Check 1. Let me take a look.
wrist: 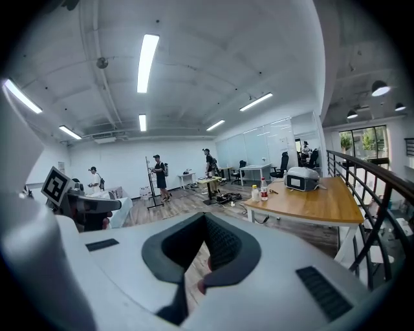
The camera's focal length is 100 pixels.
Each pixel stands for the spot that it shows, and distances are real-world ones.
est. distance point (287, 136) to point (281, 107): 1.15 meters
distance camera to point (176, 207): 2.83 meters
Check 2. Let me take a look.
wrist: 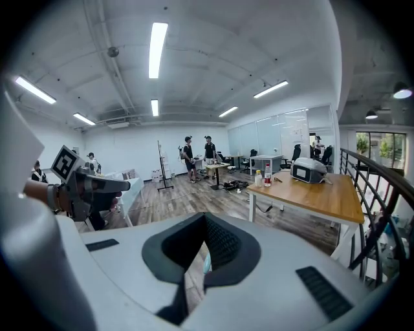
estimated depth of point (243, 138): 5.08 meters
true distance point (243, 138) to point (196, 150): 2.73 meters
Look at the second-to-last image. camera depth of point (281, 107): 2.90 meters
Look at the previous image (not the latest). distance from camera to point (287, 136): 2.99 meters
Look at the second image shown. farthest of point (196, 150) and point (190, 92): point (196, 150)
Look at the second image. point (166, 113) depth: 4.08 meters
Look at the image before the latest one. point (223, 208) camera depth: 2.37 meters
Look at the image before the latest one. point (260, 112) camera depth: 3.65 meters
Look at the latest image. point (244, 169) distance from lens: 5.05 meters
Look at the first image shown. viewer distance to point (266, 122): 3.57 meters
